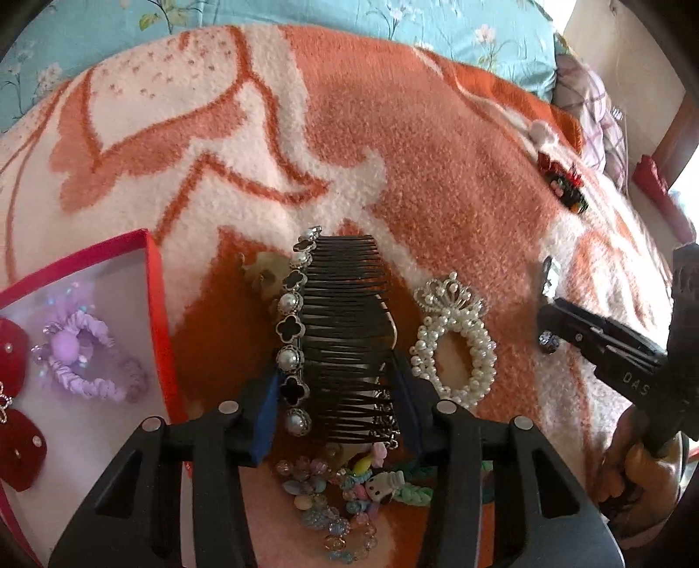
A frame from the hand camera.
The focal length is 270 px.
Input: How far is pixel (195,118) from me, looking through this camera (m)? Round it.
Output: 0.19 meters
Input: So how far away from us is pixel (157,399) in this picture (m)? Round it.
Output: 0.10 meters
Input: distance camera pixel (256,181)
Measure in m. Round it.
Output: 0.19 meters
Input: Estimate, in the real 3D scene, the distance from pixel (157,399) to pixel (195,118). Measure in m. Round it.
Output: 0.23 meters
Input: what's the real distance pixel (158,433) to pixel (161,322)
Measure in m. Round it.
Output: 0.07 meters
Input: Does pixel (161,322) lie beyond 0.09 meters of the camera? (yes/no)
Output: yes
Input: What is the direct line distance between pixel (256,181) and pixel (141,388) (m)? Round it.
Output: 0.16 meters
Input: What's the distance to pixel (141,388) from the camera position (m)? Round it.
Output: 0.10 meters
